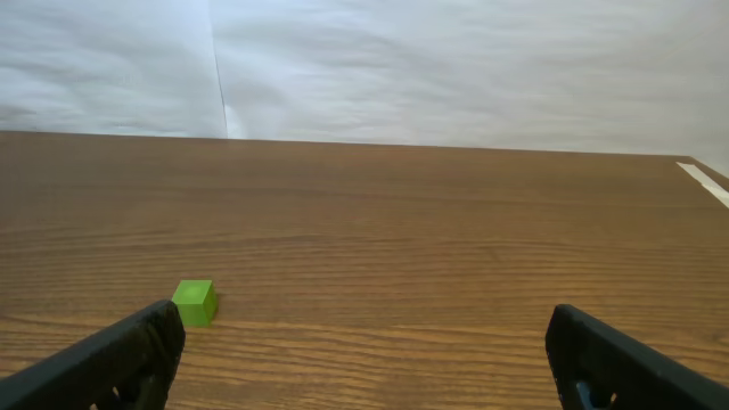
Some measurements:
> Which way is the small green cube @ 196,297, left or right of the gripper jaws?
Left
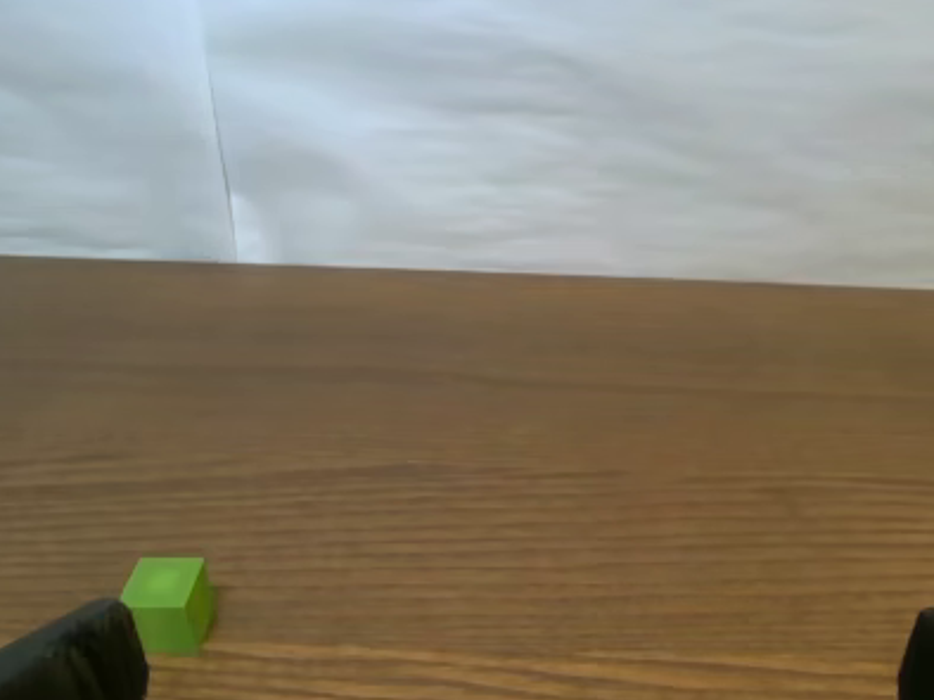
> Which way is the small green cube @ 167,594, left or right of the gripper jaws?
Left
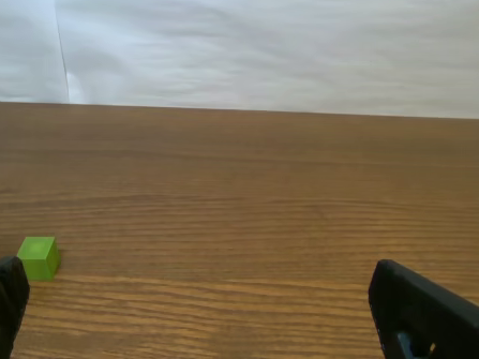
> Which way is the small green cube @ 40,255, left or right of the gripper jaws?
Left
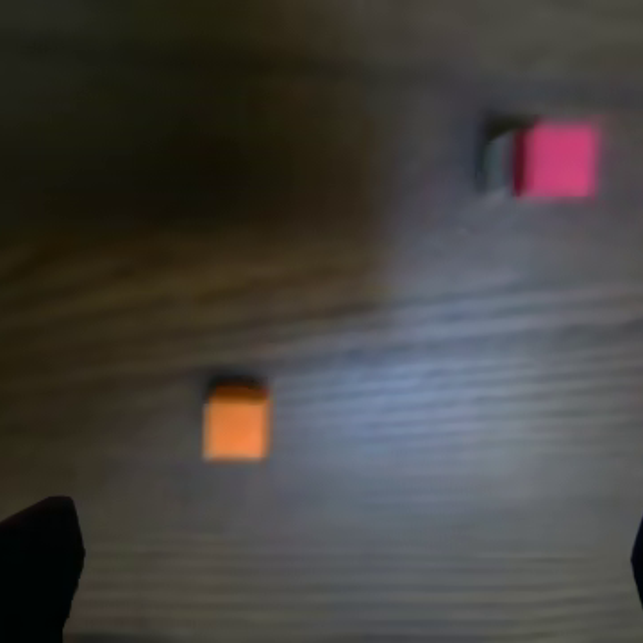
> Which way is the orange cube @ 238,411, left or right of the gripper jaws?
Left
